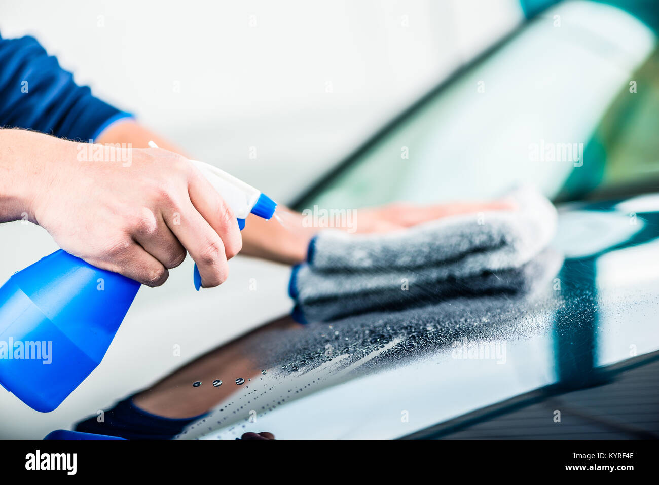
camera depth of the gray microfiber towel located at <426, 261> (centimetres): 53.5
